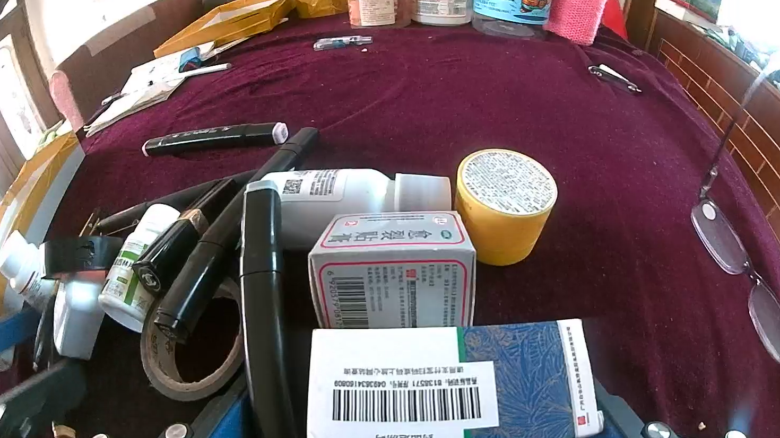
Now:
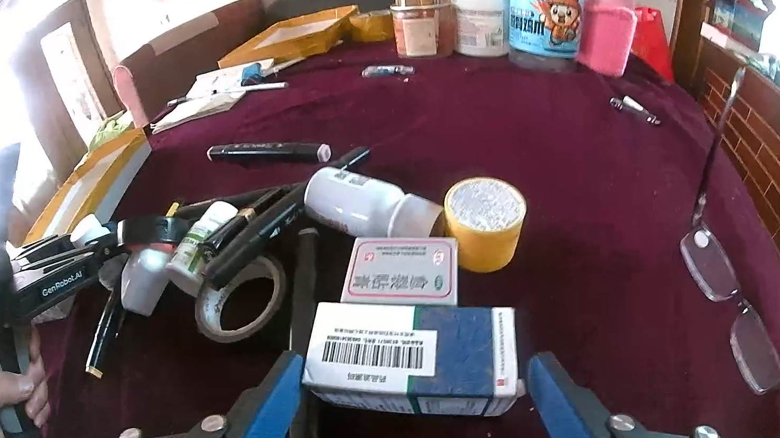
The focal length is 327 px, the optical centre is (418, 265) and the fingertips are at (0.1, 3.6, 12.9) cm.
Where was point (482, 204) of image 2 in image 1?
[505, 181]
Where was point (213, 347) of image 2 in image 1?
[173, 401]
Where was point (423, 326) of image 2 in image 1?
[474, 357]
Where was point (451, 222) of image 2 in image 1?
[471, 206]
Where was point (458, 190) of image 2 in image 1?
[470, 165]
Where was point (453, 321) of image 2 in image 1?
[512, 345]
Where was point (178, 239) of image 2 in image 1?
[109, 262]
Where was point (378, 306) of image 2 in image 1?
[402, 330]
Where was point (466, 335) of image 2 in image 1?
[533, 363]
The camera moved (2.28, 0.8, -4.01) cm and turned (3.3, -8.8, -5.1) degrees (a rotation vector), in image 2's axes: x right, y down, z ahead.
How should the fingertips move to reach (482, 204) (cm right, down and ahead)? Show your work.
Match in image 1: (505, 181)
Lens distortion: small
Corrected for the turn = (505, 181) rotated by (-3.3, 8.8, 5.1) degrees = (567, 207)
Parallax in x = 567 - 482 = 85 px
Pixels from centre = 567 - 418 = 149 px
Depth = (focal length * move right - pixels from centre * move ahead) / parallax = (327 * 2.28 - 149 * (-4.01)) / 85 = (745.56 - (-597.49)) / 85 = 1343.05 / 85 = 15.8 cm
Right of the camera = (x - centre x) * depth / focal length = (482 - 418) * 15.8 / 327 = 3.1 cm
Down from the camera = (y - centre y) * depth / focal length = (204 - 265) * 15.8 / 327 = -2.9 cm
From the fingertips = (right, down, depth) - fingertips = (3.1, -2.9, 15.8) - (0.1, 3.6, 12.9) = (3.0, -6.5, 2.9) cm
Is that point where the fingertips would close? no
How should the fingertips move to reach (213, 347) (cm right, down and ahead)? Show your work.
Match in image 1: (173, 401)
Lens distortion: too large to triangulate
Estimated depth ≈ 15.2 cm
Right of the camera ≈ -11.4 cm
Down from the camera ≈ 4.5 cm
From the fingertips = (right, down, depth) - fingertips = (-11.4, 4.5, 15.2) - (0.1, 3.6, 12.9) = (-11.5, 0.9, 2.3) cm
Is that point where the fingertips would close? no
